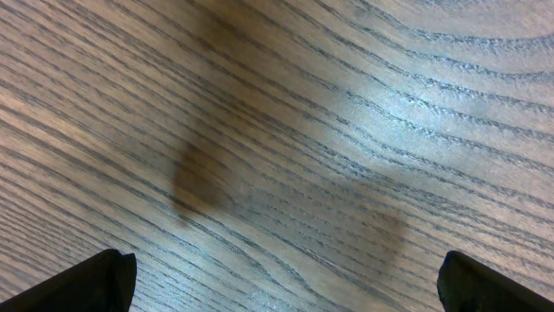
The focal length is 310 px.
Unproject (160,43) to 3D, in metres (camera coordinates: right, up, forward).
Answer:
(-0.041, 0.040, 0.108)

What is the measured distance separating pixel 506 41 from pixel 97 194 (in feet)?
0.523

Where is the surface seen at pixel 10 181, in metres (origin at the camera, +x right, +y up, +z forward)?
(-0.107, -0.010, 0.121)

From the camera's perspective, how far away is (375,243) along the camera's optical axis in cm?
12.0

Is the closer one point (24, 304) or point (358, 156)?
point (24, 304)

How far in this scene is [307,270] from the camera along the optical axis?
123 mm

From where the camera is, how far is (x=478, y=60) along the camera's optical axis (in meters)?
0.105

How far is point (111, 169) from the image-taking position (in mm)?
118

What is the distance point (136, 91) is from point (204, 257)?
70mm

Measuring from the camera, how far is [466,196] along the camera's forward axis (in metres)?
0.115

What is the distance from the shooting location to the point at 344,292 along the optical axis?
12.5cm

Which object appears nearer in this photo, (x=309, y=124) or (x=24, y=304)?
(x=24, y=304)

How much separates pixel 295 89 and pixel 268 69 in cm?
1.2

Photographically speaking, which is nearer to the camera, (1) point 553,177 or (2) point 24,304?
(2) point 24,304

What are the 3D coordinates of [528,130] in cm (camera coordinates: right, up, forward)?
(9.0, 0.9, 10.9)

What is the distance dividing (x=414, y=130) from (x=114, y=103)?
4.36 inches

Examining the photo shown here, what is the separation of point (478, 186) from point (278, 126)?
0.255ft

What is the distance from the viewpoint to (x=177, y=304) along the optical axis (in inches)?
5.08

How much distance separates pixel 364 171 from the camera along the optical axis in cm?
11.5

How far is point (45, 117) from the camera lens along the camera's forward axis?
0.378ft
